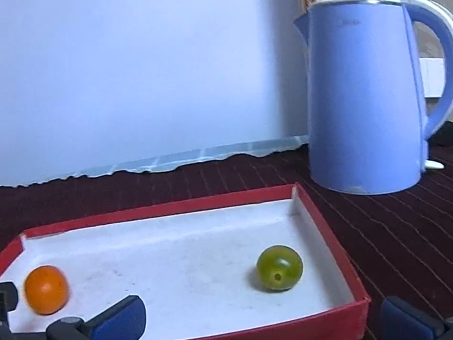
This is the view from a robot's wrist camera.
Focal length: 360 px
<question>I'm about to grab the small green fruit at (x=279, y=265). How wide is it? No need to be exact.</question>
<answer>3 cm.</answer>
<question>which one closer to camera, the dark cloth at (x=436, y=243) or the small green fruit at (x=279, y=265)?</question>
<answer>The small green fruit.</answer>
